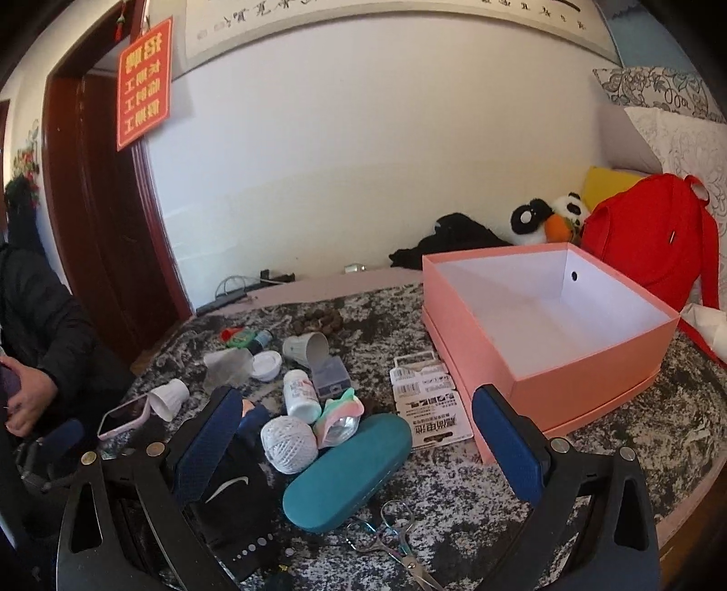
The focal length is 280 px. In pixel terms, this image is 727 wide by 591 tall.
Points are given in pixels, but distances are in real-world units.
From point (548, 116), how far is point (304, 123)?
751 millimetres

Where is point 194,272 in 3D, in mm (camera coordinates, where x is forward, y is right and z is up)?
(905, -604, 133)

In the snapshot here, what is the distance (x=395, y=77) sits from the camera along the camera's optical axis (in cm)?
57.2

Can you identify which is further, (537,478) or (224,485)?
(224,485)

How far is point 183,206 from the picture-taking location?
787mm

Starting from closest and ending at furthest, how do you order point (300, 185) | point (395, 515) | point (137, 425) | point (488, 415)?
point (488, 415)
point (395, 515)
point (137, 425)
point (300, 185)

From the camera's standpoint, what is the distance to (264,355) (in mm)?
452

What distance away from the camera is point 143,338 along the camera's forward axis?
57.52 inches

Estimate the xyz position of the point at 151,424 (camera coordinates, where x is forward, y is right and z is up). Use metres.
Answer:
(0.346, -0.347, -0.196)

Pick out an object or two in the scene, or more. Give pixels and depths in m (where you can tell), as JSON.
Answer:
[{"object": "teal glasses case", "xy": [348, 473]}, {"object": "open pink box", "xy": [550, 364]}, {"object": "twine ball", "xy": [289, 439], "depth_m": 0.263}, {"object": "red bag", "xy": [654, 246]}]

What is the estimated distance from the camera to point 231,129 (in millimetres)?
664

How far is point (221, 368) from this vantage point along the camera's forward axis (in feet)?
1.412

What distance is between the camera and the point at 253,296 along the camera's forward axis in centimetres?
75.8

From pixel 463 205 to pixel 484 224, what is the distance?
89 mm

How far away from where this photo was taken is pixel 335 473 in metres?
0.244

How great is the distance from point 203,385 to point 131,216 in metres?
1.451

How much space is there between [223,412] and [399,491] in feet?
0.755

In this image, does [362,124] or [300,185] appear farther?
[300,185]
